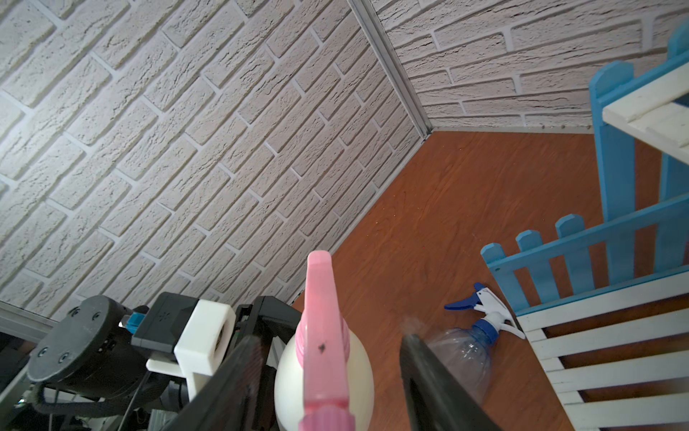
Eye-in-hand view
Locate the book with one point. book not visible
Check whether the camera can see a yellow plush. no
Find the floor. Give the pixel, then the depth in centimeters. x=465, y=208, 52.8 centimeters
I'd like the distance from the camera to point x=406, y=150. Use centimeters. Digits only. 83.8
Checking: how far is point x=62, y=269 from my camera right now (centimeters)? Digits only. 52.4
